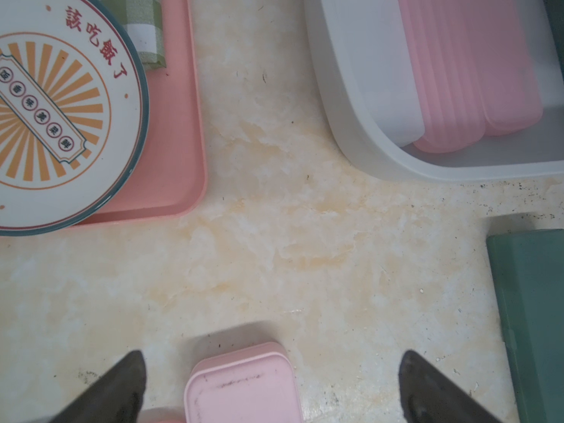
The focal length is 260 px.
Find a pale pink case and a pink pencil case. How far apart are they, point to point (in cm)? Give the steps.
Pale pink case: at (241, 392), depth ≈ 20.3 cm
Pink pencil case: at (466, 40), depth ≈ 27.4 cm
Offset in the image plane ≈ 38.5 cm
Depth offset = 27.4 - 20.3 = 7.1 cm
Total distance = √(offset in the image plane² + depth offset²) = √(38.5² + 7.1²) = 39.1 cm
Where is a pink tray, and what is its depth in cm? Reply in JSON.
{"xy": [165, 187], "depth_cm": 24.0}
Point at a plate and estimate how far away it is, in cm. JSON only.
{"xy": [19, 91], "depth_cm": 21.9}
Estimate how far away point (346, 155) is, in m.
0.246
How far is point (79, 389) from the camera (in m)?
0.214
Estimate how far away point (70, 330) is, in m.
0.218
